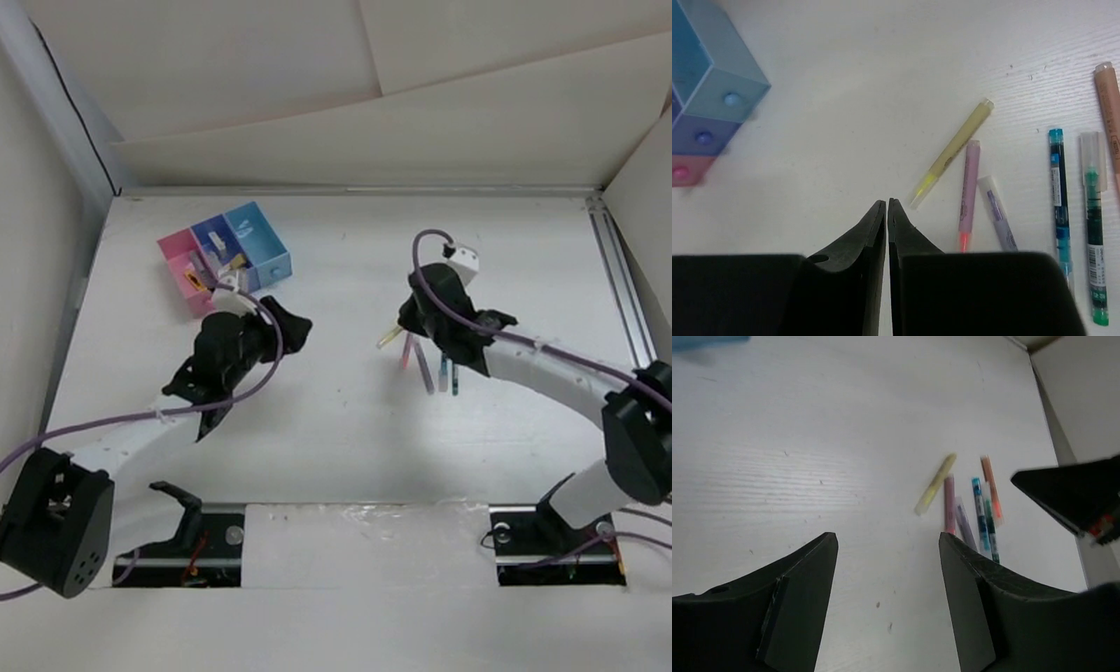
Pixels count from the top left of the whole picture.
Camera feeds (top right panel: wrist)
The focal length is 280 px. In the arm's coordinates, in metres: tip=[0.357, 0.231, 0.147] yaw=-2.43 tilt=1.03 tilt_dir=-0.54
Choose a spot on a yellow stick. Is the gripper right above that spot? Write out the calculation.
Yellow stick: pixel (952, 150)
Spot straight below the gripper: (952, 199)
Error right in the picture ≈ 0.005 m
Error up in the picture ≈ 0.044 m
Picture right, in the arm's axes = (cos(yaw), sin(yaw)) = (cos(-2.43), sin(-2.43)) = (-0.757, -0.653)
Picture up, in the arm's axes = (-sin(yaw), cos(yaw)) = (0.653, -0.757)
Move = error right × picture right + error up × picture up = 0.005 × (-0.757, -0.653) + 0.044 × (0.653, -0.757) = (0.025, -0.037) m
New position = tip + move = (0.357, 0.231) + (0.025, -0.037) = (0.382, 0.194) m
Length of the move = √(0.025² + (-0.037)²) = 0.045 m
Lined up (within 0.02 m)? 0.045 ≥ 0.02, so no
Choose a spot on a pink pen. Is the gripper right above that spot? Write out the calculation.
Pink pen: pixel (969, 193)
Spot straight below the gripper: (952, 199)
Error right in the picture ≈ 0.018 m
Error up in the picture ≈ 0.006 m
Picture right, in the arm's axes = (cos(yaw), sin(yaw)) = (cos(-2.43), sin(-2.43)) = (-0.757, -0.653)
Picture up, in the arm's axes = (-sin(yaw), cos(yaw)) = (0.653, -0.757)
Move = error right × picture right + error up × picture up = 0.018 × (-0.757, -0.653) + 0.006 × (0.653, -0.757) = (-0.010, -0.016) m
New position = tip + move = (0.357, 0.231) + (-0.010, -0.016) = (0.347, 0.215) m
Length of the move = √((-0.010)² + (-0.016)²) = 0.019 m
Lined up (within 0.02 m)? 0.019 < 0.02, so yes
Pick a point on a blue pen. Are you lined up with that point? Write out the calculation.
Blue pen: pixel (1057, 203)
Spot straight below the gripper: (952, 199)
Error right in the picture ≈ 0.084 m
Error up in the picture ≈ -0.002 m
Picture right, in the arm's axes = (cos(yaw), sin(yaw)) = (cos(-2.43), sin(-2.43)) = (-0.757, -0.653)
Picture up, in the arm's axes = (-sin(yaw), cos(yaw)) = (0.653, -0.757)
Move = error right × picture right + error up × picture up = 0.084 × (-0.757, -0.653) + (-0.002) × (0.653, -0.757) = (-0.065, -0.053) m
New position = tip + move = (0.357, 0.231) + (-0.065, -0.053) = (0.292, 0.178) m
Length of the move = √((-0.065)² + (-0.053)²) = 0.084 m
Lined up (within 0.02 m)? 0.084 ≥ 0.02, so no
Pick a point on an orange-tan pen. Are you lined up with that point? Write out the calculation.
Orange-tan pen: pixel (1109, 113)
Spot straight below the gripper: (952, 199)
Error right in the picture ≈ 0.119 m
Error up in the picture ≈ 0.062 m
Picture right, in the arm's axes = (cos(yaw), sin(yaw)) = (cos(-2.43), sin(-2.43)) = (-0.757, -0.653)
Picture up, in the arm's axes = (-sin(yaw), cos(yaw)) = (0.653, -0.757)
Move = error right × picture right + error up × picture up = 0.119 × (-0.757, -0.653) + 0.062 × (0.653, -0.757) = (-0.050, -0.125) m
New position = tip + move = (0.357, 0.231) + (-0.050, -0.125) = (0.307, 0.106) m
Length of the move = √((-0.050)² + (-0.125)²) = 0.135 m
Lined up (within 0.02 m)? 0.135 ≥ 0.02, so no
